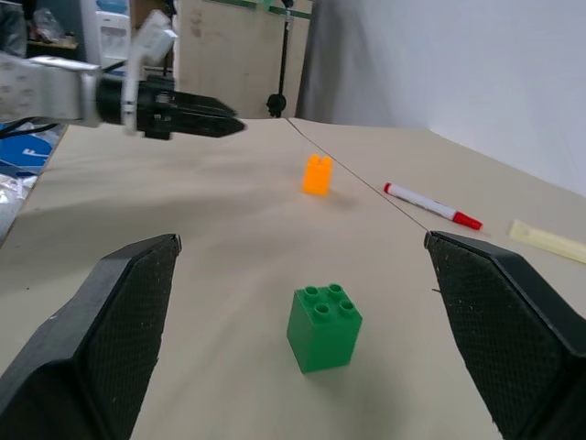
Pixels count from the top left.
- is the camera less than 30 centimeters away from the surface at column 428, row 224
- No.
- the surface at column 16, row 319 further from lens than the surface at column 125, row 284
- Yes.
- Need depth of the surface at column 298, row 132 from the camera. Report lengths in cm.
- 71.8 centimeters or so.
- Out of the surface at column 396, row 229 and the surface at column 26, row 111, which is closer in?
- The surface at column 26, row 111 is the nearer one.
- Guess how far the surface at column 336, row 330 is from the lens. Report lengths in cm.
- The depth is 20.5 centimeters.
